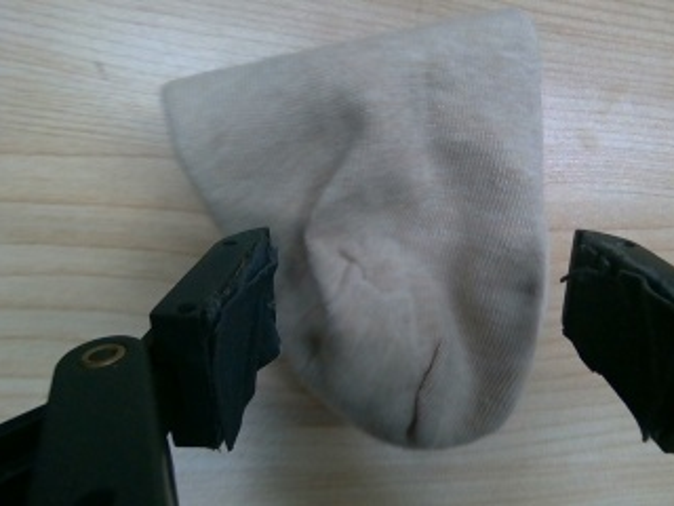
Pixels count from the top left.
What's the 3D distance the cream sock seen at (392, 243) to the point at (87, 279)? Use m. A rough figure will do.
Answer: 0.08 m
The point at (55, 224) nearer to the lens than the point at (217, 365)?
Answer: no
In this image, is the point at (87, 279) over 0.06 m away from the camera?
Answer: yes
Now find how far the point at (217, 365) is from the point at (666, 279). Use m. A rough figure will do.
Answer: 0.08 m
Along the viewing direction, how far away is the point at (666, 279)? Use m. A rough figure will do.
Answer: 0.07 m
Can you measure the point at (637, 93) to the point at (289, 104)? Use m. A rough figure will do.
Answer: 0.11 m
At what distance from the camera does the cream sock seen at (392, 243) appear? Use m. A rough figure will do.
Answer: 0.11 m
